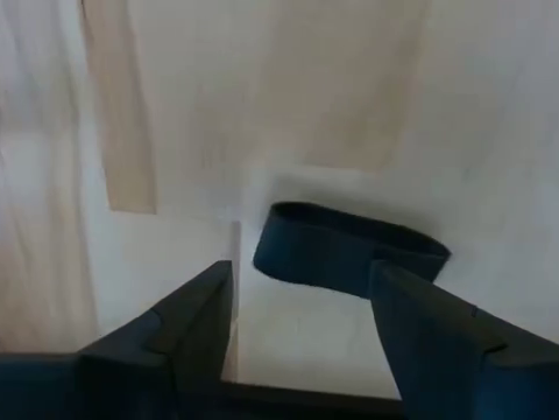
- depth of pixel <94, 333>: 15.6cm
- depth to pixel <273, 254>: 10.8cm
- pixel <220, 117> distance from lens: 10.8cm
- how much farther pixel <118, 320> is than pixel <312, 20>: 5.8cm
